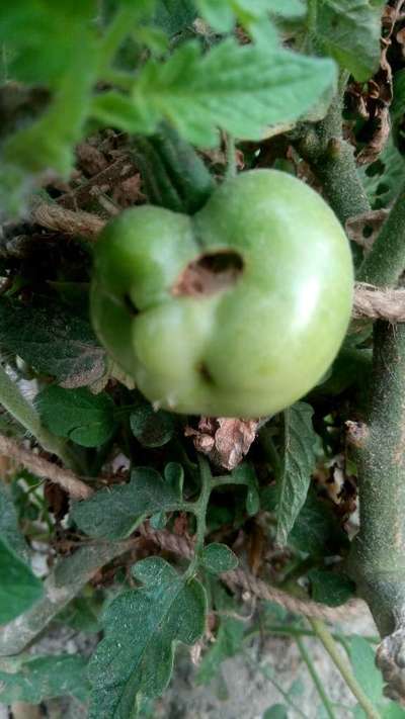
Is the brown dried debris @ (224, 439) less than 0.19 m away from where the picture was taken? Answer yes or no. no
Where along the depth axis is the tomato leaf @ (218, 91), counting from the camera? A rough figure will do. 0.24 m
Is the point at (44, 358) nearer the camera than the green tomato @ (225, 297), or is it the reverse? the green tomato @ (225, 297)
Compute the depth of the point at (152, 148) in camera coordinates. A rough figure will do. 0.28 m
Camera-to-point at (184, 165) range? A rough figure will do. 0.28 m
